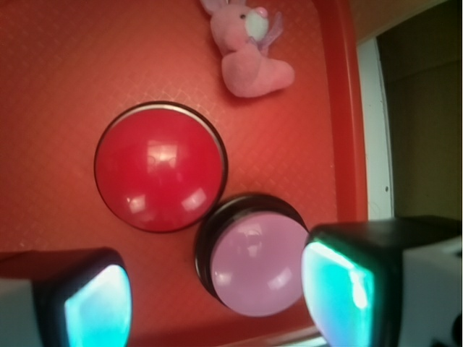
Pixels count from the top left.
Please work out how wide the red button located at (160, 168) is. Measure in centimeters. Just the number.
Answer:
7.8
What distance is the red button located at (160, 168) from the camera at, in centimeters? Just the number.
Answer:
13.4
